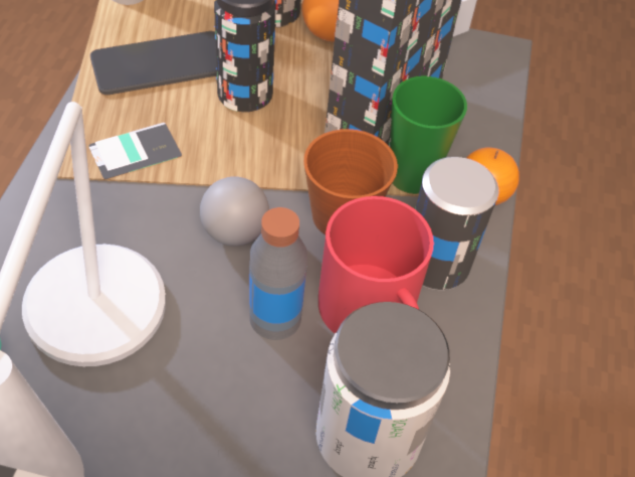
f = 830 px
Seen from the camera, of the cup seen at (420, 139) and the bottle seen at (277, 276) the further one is the cup.
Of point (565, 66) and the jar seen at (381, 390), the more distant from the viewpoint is point (565, 66).
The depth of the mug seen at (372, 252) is 78 centimetres.
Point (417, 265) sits 75 centimetres from the camera.
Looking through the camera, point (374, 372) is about 57 centimetres away.
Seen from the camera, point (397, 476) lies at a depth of 66 centimetres.
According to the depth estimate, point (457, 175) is 72 centimetres from the camera.
